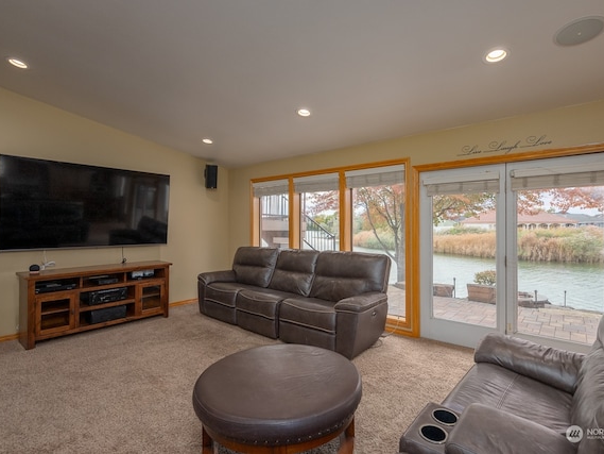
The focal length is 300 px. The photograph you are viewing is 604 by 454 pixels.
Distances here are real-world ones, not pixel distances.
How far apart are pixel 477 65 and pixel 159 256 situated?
470cm

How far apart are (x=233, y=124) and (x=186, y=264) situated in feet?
8.48

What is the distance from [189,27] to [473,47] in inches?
78.5

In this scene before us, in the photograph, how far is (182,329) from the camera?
3840mm

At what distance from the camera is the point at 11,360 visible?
2.96 meters

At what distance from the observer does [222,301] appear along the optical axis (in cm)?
400

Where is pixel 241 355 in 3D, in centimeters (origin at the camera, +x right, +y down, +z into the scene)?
(-39, 84, 198)

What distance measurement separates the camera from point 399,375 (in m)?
2.59

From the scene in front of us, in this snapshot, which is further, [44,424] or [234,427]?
[44,424]

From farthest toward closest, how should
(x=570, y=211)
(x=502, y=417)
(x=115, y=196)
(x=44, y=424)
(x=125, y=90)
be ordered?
(x=115, y=196)
(x=125, y=90)
(x=570, y=211)
(x=44, y=424)
(x=502, y=417)

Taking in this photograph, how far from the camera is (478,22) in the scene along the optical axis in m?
1.82

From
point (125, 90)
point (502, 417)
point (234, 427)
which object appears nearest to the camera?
point (502, 417)

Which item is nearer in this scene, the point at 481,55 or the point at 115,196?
the point at 481,55

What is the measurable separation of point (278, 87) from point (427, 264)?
2.50 metres

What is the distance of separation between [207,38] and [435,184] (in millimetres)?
2666

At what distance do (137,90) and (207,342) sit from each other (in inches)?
110

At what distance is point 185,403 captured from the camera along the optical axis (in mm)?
2210

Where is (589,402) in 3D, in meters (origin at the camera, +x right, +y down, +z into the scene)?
(1.14, 0.69, 1.16)

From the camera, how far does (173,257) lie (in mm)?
4969

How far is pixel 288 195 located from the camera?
493 centimetres

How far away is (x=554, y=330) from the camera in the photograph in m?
2.78

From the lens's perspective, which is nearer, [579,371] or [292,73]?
[579,371]

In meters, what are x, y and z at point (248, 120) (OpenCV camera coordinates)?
(-0.63, -1.27, 3.61)
